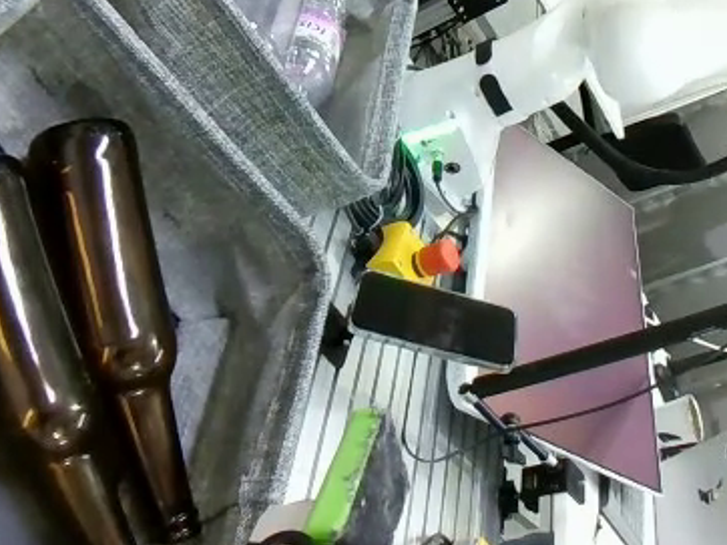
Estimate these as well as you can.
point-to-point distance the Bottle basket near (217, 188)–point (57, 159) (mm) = 91
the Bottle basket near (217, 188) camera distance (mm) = 370
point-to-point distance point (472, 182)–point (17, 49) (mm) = 762
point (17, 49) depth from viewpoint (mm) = 314
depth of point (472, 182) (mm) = 1004
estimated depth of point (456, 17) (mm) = 2017
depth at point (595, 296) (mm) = 1091
